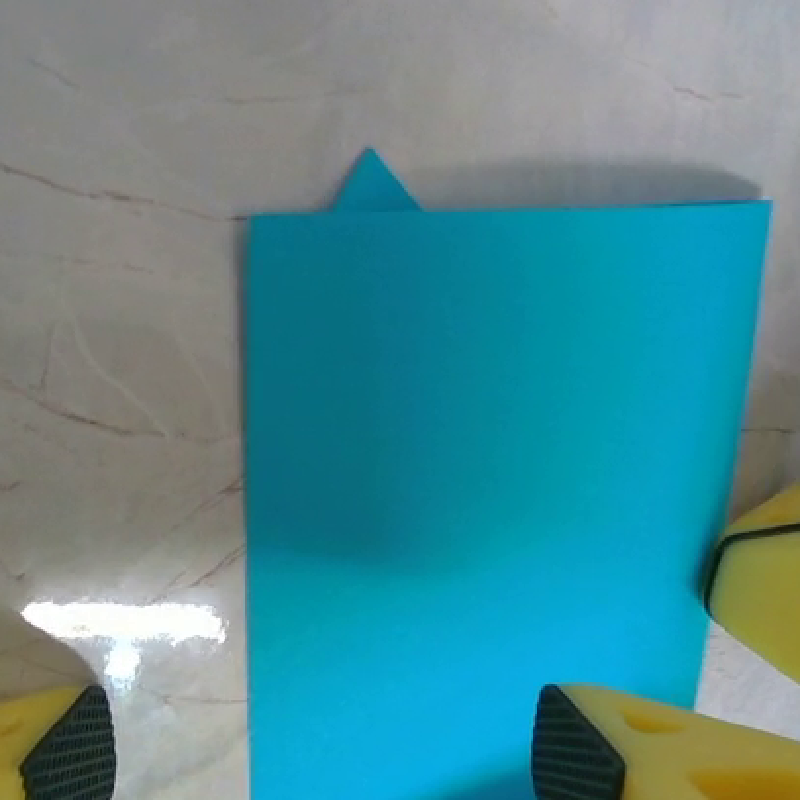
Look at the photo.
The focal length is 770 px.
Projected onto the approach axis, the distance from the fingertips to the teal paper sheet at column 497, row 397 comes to 32 millimetres.
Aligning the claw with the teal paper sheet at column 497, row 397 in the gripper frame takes 25 millimetres right and 29 millimetres up.
